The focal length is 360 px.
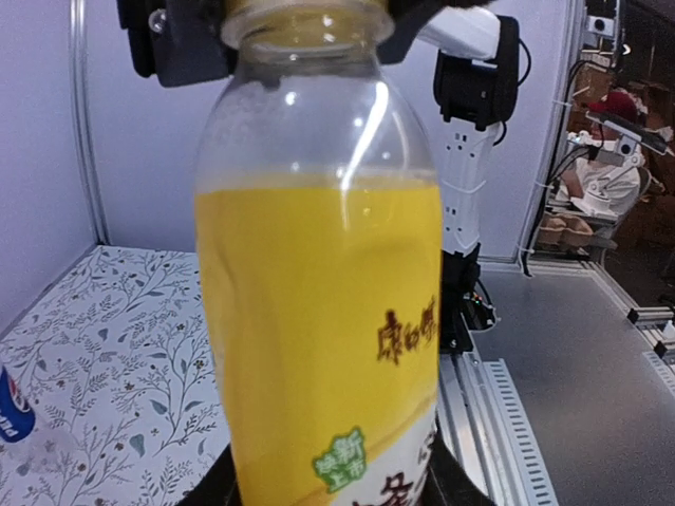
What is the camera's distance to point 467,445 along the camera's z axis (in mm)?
376

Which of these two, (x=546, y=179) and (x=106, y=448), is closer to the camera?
(x=106, y=448)

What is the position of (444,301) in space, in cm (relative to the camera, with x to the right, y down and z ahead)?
(17.2, 7.9, 56.1)

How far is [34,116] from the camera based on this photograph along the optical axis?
1.617 ft

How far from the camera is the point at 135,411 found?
0.379m

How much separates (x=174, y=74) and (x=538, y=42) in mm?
748

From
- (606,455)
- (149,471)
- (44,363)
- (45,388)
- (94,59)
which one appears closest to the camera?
(149,471)

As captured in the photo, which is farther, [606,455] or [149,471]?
[606,455]

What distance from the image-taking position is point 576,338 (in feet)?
1.817

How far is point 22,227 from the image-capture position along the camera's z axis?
0.506m

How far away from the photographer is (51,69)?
1.654 ft

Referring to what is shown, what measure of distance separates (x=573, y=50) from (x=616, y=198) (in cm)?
86.1

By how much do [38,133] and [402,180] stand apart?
0.796 metres

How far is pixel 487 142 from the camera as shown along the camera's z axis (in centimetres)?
39.6

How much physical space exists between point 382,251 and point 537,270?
0.862 meters

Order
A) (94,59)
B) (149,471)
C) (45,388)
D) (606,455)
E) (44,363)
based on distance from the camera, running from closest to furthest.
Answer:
(149,471) < (606,455) < (45,388) < (44,363) < (94,59)

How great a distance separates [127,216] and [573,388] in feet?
3.183

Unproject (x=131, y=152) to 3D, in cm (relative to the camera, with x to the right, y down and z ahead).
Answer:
(-45.5, -22.1, 68.7)

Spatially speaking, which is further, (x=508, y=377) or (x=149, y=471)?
(x=508, y=377)

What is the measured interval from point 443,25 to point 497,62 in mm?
102

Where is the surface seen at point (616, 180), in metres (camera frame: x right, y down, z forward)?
(1.087, -0.279, 1.095)

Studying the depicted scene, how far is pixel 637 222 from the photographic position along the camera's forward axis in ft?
9.317

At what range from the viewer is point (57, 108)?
55.7 cm
